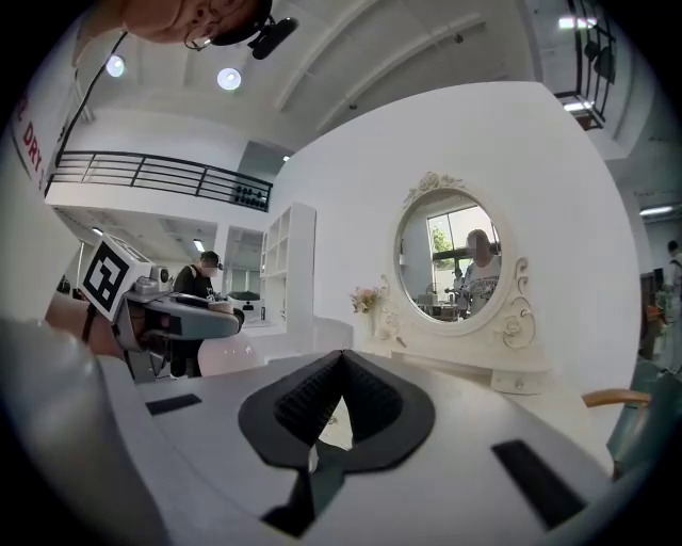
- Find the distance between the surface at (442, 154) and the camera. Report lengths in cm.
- 62 centimetres.
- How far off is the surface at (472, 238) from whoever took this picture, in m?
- 0.55 metres.
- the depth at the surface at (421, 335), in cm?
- 64 centimetres.
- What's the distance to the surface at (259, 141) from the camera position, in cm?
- 369 centimetres.
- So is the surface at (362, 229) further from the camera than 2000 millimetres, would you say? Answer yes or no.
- No.
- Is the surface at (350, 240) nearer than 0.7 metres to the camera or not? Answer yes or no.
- No.
